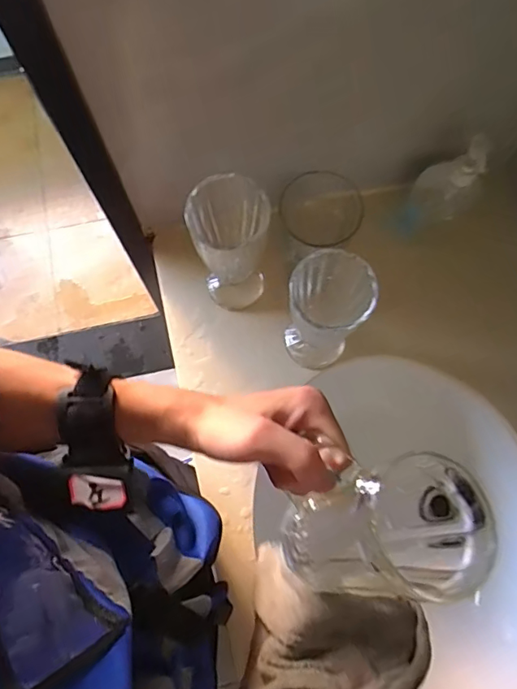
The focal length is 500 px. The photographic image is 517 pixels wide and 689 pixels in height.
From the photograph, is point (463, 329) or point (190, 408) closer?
point (190, 408)

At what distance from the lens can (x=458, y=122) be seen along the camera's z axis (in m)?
0.548

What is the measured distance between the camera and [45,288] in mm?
1457

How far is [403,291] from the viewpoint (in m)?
0.657

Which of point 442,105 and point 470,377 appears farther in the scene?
point 470,377

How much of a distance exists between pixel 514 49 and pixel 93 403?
1.594ft

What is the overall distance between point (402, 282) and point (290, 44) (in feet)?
1.080

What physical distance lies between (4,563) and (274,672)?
0.248m

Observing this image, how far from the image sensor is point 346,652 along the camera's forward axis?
0.381m

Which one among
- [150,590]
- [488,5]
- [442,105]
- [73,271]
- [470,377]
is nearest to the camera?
[150,590]

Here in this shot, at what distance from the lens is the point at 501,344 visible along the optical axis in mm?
632

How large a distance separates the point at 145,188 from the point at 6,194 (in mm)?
1210

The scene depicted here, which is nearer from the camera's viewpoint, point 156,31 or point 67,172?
point 156,31

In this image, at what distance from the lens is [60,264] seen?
4.837ft

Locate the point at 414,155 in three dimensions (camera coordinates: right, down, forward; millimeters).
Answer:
(185, -225, 595)

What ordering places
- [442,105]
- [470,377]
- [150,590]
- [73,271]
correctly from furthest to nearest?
[73,271] > [470,377] > [442,105] > [150,590]

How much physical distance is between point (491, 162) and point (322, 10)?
0.307 meters

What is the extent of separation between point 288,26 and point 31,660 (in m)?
0.456

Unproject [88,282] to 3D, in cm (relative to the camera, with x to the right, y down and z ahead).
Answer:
(-49.9, -18.2, 146.6)

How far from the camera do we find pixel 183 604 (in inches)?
15.19

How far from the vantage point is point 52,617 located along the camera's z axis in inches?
9.37

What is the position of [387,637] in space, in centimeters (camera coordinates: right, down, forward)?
(9.9, 22.5, 38.4)

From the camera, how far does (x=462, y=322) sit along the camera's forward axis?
0.646 metres
